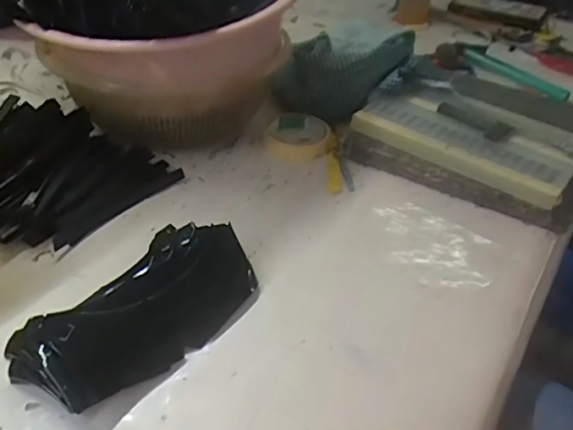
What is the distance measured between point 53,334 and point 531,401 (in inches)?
18.87

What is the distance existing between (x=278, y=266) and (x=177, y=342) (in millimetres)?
135

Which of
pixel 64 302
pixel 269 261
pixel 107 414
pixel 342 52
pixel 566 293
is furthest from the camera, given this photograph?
pixel 566 293

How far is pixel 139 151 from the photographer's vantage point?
0.65 m

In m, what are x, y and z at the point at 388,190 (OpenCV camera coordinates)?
(0.126, -0.030, 0.665)

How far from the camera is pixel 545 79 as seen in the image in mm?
780

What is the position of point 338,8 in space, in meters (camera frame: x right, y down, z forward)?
(0.103, -0.405, 1.065)

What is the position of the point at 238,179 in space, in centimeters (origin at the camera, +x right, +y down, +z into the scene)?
(-6.0, -4.4, 67.0)

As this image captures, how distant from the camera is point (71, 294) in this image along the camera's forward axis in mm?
513

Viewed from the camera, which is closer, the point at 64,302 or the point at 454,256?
the point at 64,302

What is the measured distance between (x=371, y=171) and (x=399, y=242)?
0.12 m

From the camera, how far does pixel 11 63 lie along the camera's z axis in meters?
0.74

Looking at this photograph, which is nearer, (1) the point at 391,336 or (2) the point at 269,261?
(1) the point at 391,336

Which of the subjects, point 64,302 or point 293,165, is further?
point 293,165

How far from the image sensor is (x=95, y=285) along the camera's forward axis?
1.709ft

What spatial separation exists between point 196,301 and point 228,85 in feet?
0.87

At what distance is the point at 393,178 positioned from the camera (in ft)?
2.22

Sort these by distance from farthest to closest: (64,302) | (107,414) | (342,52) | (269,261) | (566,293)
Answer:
(566,293) → (342,52) → (269,261) → (64,302) → (107,414)

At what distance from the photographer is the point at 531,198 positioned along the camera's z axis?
1.993 ft

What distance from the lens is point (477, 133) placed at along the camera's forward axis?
66.2 cm

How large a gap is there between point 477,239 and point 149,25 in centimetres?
41.0

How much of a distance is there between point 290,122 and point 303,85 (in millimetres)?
69

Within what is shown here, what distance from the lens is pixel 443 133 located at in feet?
2.16
